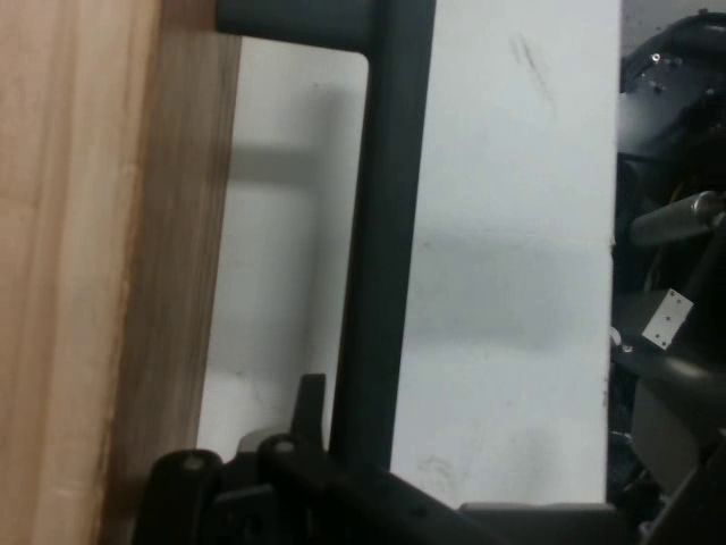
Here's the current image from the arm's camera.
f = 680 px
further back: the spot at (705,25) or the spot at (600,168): the spot at (705,25)
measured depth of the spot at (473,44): 25.6 cm
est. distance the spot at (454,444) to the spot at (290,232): 9.6 cm
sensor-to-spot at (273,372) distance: 24.4 cm
